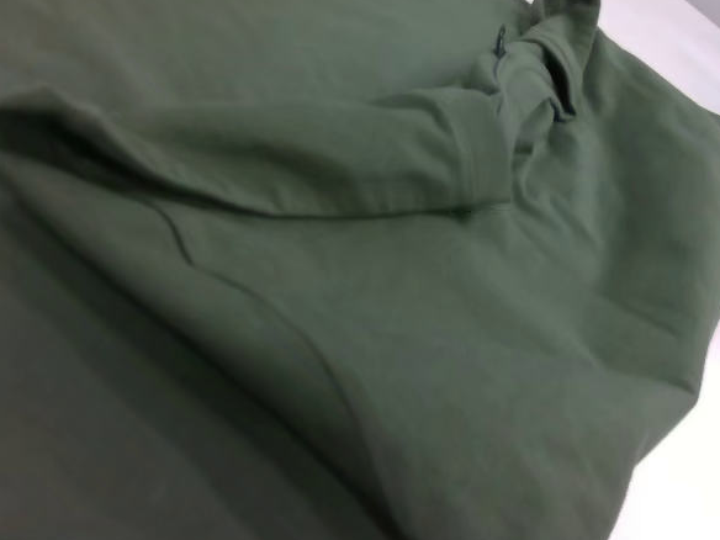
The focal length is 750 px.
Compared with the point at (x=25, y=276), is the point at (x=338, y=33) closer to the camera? No
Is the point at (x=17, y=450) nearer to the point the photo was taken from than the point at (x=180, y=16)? Yes
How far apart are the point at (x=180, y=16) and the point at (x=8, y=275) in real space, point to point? 0.162 metres
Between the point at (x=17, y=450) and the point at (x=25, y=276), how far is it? 0.053 metres
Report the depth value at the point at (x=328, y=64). 0.362 metres
